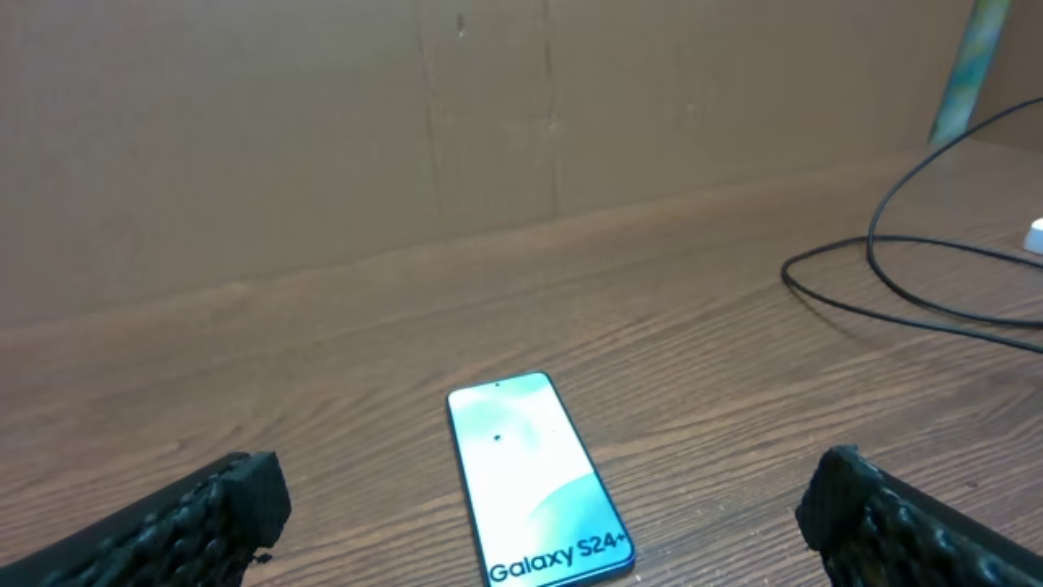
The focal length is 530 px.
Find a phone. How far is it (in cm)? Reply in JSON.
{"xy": [551, 538], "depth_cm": 26.8}
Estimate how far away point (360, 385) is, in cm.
40.1
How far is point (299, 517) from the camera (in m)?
0.30
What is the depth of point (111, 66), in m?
0.46
